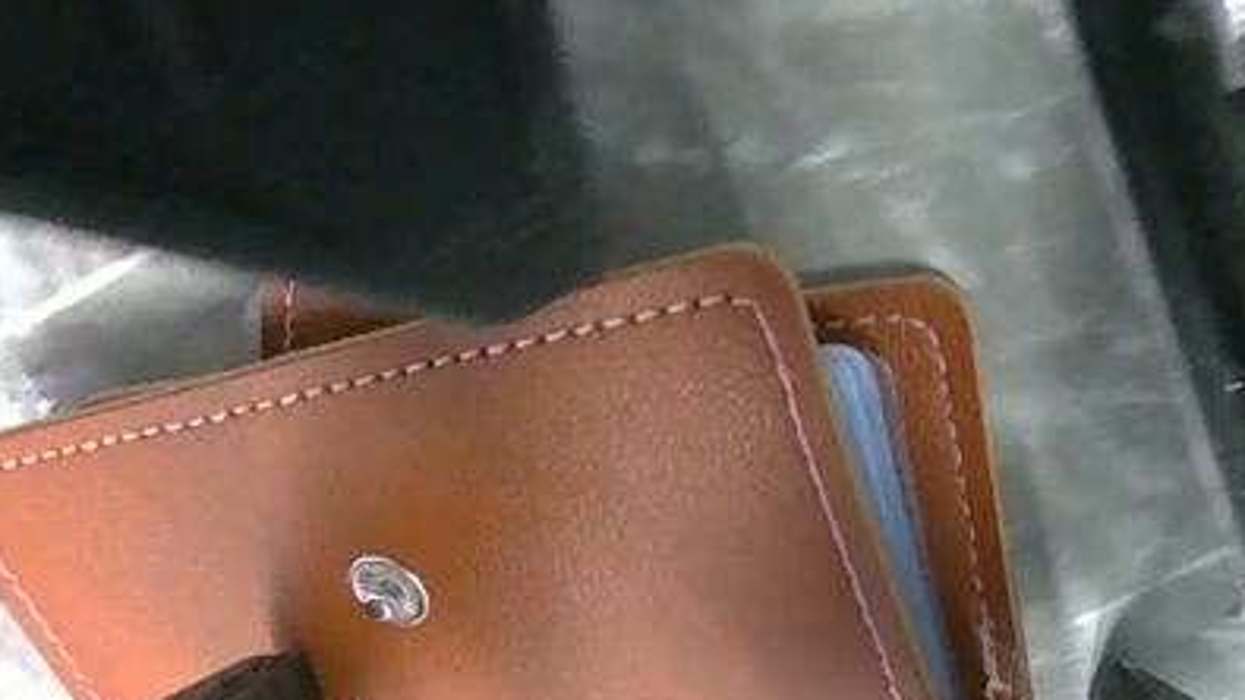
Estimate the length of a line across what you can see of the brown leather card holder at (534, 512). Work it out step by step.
Real size ≈ 11.0 cm
Edges: (27, 632), (1005, 569)
Apparent size = √((1005 − 27)² + (632 − 569)²) = 980 px
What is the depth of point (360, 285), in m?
0.095
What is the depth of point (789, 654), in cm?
12.8
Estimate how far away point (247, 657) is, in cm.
14.8
